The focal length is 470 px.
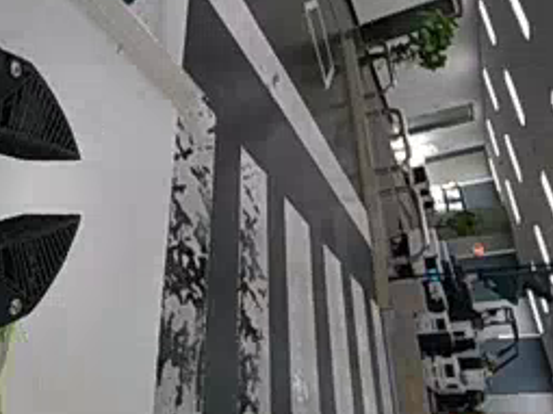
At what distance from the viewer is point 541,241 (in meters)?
10.009

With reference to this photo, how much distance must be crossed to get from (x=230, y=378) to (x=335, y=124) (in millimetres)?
4333

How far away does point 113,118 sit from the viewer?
1.772 feet

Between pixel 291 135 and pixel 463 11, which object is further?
pixel 463 11

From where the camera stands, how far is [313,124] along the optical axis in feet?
16.130

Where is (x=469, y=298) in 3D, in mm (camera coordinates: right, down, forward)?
(3721, 1767, 9771)

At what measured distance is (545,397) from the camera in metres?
12.350

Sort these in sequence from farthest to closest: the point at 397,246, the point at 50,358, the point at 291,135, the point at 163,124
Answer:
the point at 397,246 → the point at 291,135 → the point at 163,124 → the point at 50,358

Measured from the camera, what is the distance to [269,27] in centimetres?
412.9

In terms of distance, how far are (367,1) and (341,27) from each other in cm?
227.4

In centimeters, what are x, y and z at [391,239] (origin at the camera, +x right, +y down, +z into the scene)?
(175.0, 49.5, 760.8)

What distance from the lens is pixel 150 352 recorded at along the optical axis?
1.720 feet

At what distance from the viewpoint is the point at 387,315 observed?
21.287ft

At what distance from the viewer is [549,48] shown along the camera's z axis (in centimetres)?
647.6

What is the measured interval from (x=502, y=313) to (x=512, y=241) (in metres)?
2.461

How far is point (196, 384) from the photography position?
1956 mm

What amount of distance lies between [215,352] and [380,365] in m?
3.967

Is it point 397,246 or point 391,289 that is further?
point 397,246

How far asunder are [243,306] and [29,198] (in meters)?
2.203

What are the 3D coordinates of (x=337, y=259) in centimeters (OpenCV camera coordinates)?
(56.6, 49.8, 468.5)

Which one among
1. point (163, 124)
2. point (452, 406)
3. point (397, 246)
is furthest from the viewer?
point (452, 406)

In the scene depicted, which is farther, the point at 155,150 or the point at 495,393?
the point at 495,393

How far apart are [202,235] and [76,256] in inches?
71.42
